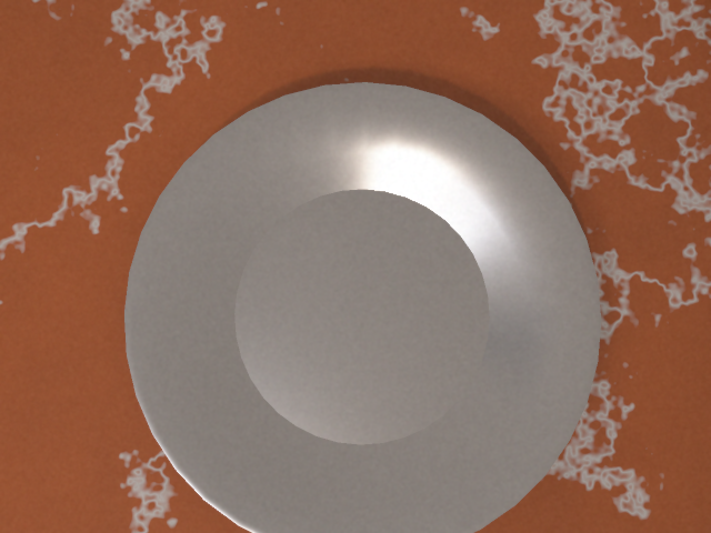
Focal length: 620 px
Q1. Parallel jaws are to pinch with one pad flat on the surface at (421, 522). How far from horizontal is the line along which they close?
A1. 66°

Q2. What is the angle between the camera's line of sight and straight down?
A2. 3°

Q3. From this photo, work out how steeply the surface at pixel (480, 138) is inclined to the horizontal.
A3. 24°

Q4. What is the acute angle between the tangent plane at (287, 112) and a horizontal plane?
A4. 24°

